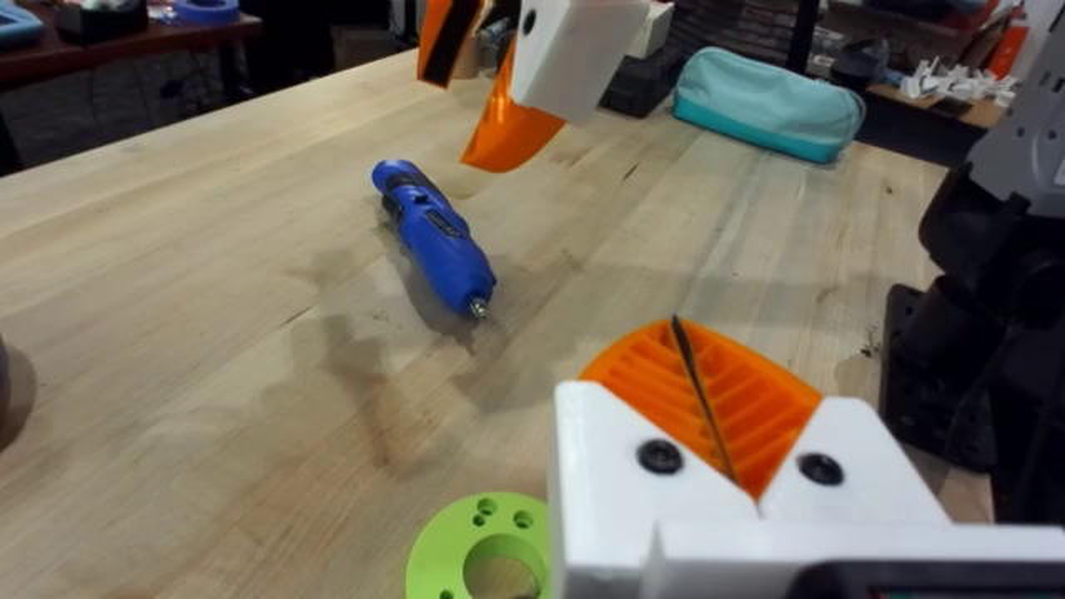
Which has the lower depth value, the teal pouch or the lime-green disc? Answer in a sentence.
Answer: The lime-green disc is nearer.
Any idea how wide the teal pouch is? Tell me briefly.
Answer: Approximately 102 millimeters.
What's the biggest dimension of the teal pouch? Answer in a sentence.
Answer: It comes to about 236 millimeters.
